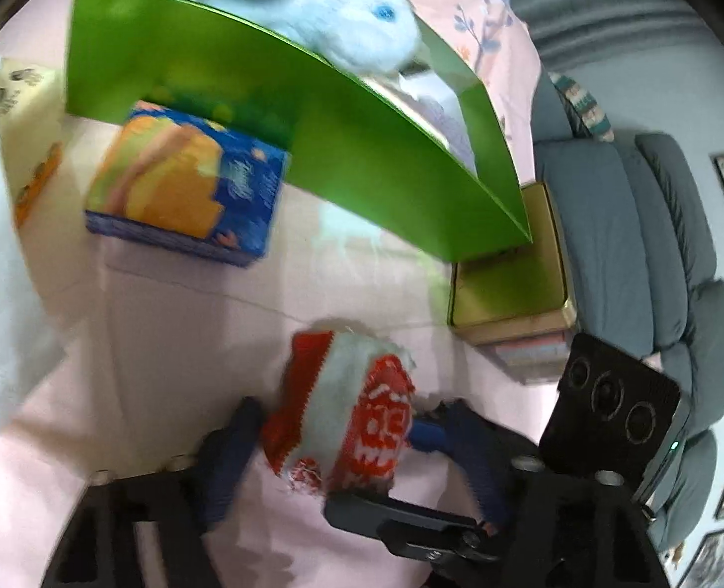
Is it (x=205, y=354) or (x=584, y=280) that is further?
(x=584, y=280)

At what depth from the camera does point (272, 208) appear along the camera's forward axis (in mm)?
105

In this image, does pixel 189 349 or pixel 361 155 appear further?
pixel 361 155

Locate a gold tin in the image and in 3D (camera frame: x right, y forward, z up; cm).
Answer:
(507, 290), at (9.7, 18.8, 0.4)

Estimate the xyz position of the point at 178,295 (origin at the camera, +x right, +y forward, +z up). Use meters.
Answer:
(-0.067, 0.098, 0.001)

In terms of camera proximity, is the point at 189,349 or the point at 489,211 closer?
the point at 189,349

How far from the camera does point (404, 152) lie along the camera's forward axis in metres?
0.118

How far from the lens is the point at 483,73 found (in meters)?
0.402

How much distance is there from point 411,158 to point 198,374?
121 mm

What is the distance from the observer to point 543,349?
0.189 meters

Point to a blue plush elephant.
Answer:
[338,21]

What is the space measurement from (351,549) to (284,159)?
18.1 cm

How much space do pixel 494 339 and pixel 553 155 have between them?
790 millimetres

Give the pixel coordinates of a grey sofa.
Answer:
(631, 229)

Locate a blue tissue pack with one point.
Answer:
[184,180]

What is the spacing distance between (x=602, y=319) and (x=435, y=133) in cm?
78.8

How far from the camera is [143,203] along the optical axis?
0.075m

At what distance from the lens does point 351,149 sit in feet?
0.391

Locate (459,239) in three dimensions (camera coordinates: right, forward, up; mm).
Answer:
(62, 186, 35)

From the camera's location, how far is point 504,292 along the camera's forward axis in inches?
7.45

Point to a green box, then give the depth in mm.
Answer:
(308, 115), 101 mm

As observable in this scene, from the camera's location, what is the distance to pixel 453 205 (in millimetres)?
152
